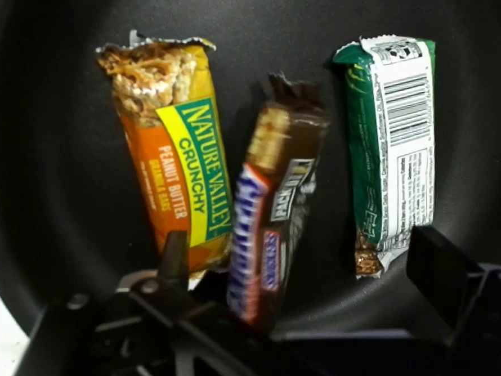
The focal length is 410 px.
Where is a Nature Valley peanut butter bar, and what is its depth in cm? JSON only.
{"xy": [156, 69], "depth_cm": 17.2}
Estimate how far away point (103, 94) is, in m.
0.188
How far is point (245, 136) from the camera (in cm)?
21.4
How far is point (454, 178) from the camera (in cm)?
24.5
